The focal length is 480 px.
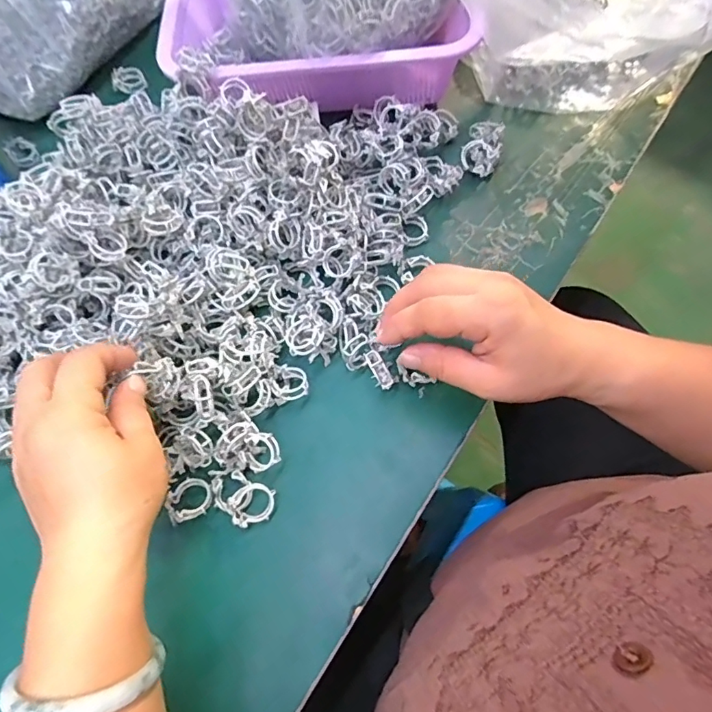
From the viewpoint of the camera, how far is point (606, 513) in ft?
0.812

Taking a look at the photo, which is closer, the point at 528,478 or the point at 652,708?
the point at 652,708

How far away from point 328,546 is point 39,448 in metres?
0.175

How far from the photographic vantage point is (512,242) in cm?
38.3

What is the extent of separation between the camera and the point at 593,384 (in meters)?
0.273

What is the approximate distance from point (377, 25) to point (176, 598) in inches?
17.14

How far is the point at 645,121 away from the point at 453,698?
1.499ft

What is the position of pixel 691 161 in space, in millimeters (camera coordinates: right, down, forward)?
(946, -549, 1358)

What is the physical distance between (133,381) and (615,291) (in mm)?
1126

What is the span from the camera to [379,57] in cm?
37.2

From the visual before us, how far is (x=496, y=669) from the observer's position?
204 millimetres

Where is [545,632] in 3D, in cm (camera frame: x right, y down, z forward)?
(8.1, 11.8, 20.6)

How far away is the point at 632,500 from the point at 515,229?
22.4cm

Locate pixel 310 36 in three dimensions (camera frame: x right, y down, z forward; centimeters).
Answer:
(-3.7, -25.8, 39.0)

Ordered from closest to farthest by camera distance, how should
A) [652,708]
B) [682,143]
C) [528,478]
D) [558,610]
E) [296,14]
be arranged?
[652,708] → [558,610] → [296,14] → [528,478] → [682,143]

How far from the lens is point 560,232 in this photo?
1.264ft

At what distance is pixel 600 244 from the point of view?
1197 millimetres

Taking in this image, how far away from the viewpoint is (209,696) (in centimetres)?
29.4

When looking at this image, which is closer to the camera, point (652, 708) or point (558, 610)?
point (652, 708)

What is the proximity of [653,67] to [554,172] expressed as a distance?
14.7cm

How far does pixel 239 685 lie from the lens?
29.4 cm

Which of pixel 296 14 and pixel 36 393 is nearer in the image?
pixel 36 393

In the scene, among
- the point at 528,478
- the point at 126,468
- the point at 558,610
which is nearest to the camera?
the point at 558,610
